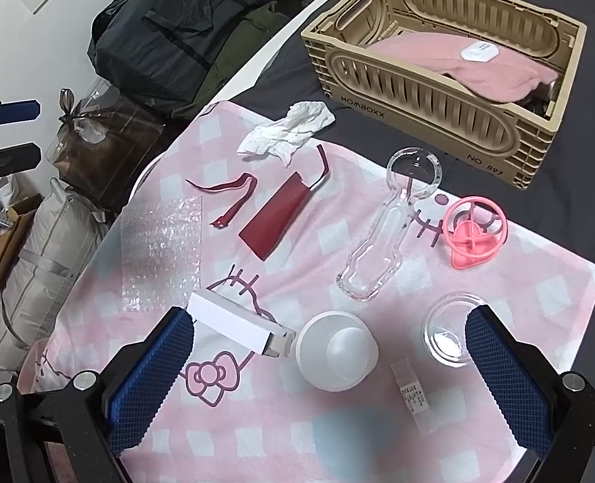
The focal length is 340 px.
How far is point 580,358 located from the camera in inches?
9.04

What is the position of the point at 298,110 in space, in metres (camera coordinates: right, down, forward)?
(-0.001, -0.160, 0.396)

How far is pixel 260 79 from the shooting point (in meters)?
0.481

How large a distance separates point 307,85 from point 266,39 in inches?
25.36

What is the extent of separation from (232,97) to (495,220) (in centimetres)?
38.8

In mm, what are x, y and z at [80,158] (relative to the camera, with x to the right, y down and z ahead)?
(-670, -238, 865)

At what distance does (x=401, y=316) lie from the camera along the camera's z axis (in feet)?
1.027

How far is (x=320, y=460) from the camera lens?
0.290 m

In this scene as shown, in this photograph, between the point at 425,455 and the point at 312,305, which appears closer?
the point at 425,455

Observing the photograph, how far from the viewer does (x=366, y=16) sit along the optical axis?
0.387 meters

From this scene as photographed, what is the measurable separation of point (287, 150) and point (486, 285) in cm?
27.7

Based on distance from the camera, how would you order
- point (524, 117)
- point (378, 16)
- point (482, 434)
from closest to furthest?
point (524, 117) < point (482, 434) < point (378, 16)

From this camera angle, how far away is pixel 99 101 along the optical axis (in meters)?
0.885

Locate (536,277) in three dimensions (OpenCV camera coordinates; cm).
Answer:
(23.3, 4.0, 27.4)

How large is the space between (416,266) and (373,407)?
147 millimetres

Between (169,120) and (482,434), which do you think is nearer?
(482,434)

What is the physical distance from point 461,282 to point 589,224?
16.3 centimetres

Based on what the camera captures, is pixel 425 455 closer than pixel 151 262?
Yes

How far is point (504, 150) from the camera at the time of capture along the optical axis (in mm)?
280

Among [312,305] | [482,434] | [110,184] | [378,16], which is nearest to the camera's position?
[482,434]

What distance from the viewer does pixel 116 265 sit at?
1.420ft

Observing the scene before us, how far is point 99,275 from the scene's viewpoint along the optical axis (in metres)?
0.435

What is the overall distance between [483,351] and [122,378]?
0.351 feet
